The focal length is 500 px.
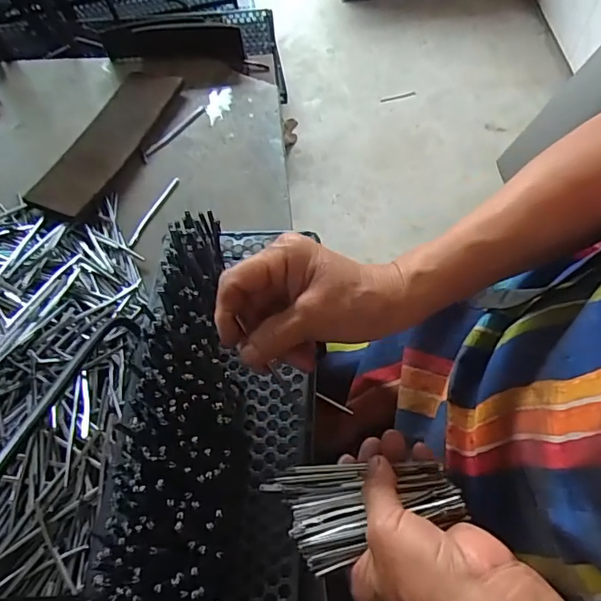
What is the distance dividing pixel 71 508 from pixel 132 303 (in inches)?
7.74

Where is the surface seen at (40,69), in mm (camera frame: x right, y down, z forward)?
(-371, -329, 716)

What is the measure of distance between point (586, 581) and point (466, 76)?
4.742 feet

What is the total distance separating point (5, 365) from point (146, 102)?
0.384 metres

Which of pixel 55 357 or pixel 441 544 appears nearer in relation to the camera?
pixel 441 544

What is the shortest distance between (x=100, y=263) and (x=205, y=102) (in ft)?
0.902

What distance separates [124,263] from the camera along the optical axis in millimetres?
542

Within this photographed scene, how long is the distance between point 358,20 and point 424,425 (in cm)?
155.0

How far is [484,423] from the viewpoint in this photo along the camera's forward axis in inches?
14.49

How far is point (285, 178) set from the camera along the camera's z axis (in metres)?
0.599

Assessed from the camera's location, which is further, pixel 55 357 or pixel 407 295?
pixel 55 357

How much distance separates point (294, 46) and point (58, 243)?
1257mm

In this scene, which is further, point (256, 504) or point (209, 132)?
point (209, 132)

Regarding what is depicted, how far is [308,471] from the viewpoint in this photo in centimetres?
35.1

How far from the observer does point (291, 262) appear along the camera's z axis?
0.304 metres

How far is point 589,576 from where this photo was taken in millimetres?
258

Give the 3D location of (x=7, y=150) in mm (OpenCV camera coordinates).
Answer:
(-371, -190, 636)

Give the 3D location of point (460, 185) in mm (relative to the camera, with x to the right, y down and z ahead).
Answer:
(400, -287, 1257)

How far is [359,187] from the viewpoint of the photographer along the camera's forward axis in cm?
124.0

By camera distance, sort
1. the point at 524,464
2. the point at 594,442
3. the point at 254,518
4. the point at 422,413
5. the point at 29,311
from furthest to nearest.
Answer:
the point at 29,311 → the point at 422,413 → the point at 254,518 → the point at 524,464 → the point at 594,442

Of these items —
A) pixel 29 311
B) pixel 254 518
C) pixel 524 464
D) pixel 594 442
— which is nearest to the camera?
pixel 594 442

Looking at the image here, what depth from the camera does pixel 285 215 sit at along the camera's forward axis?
586mm

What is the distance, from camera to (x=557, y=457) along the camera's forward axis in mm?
283
